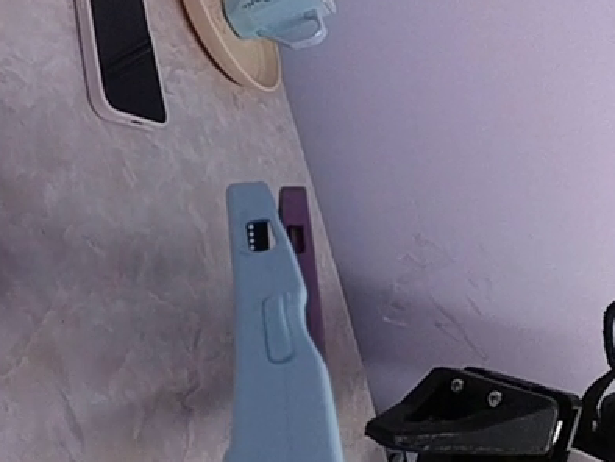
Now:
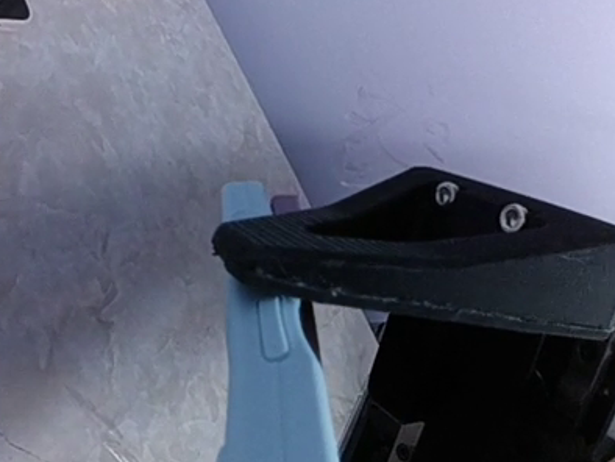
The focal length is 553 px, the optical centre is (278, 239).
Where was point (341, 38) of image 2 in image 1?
[409, 184]
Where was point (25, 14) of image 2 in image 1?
[163, 119]
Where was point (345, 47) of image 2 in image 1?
[412, 194]
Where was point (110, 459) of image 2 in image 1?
out of view
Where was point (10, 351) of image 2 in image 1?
[113, 417]
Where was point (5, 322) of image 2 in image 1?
[113, 391]
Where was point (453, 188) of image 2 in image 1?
moved
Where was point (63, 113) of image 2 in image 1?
[179, 215]
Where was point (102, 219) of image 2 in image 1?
[196, 317]
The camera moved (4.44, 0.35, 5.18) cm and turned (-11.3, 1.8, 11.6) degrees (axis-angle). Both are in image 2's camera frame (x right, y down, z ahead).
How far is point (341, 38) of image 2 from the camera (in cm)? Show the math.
Match in image 1: (409, 184)
Lens distortion: too large to triangulate
Depth by eye ~ 66.5 cm
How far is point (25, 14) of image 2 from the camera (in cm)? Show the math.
Match in image 1: (163, 119)
Lens distortion: too large to triangulate
Depth by eye ~ 30.9 cm
